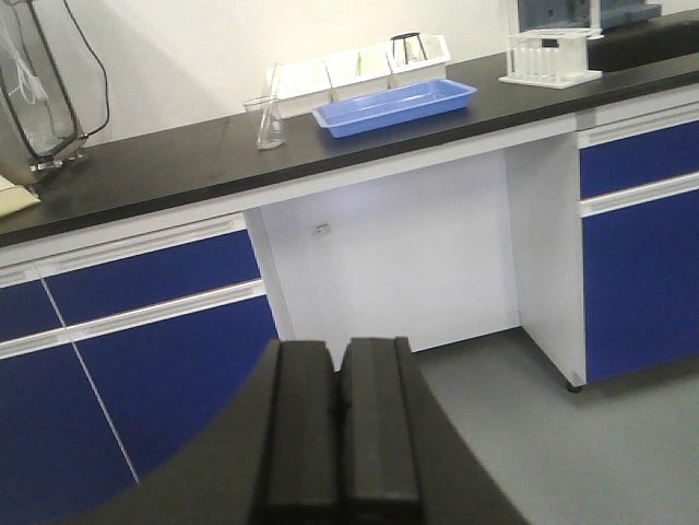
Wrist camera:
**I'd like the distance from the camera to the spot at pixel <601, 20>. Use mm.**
1544 millimetres

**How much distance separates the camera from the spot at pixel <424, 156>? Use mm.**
994 millimetres

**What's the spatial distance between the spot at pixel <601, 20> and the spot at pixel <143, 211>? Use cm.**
138.1 centimetres

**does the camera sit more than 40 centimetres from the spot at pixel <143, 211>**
yes

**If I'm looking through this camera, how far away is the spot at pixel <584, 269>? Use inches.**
44.9 inches

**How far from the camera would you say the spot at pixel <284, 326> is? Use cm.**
127.3 centimetres

